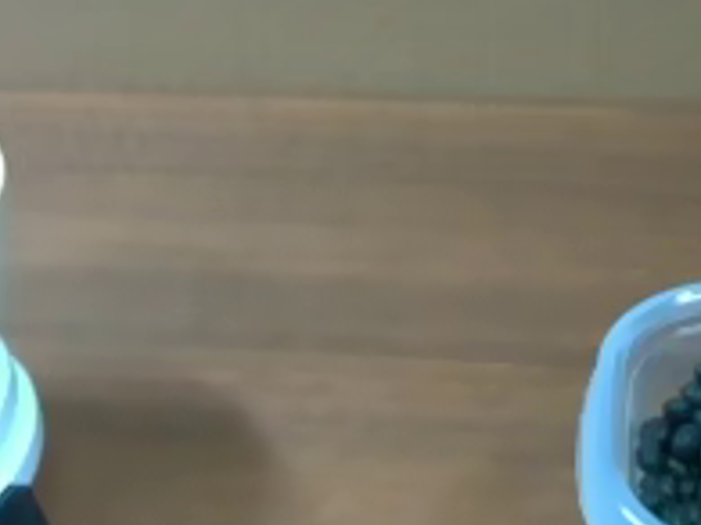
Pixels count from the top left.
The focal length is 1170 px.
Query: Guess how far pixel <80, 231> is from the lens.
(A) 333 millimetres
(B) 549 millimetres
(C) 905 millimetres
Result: B
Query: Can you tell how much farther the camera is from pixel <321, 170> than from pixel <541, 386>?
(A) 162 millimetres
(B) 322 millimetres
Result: A
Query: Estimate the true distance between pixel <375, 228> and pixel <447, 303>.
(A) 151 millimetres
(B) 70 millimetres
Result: B
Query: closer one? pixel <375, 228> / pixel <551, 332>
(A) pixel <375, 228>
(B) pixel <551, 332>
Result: B
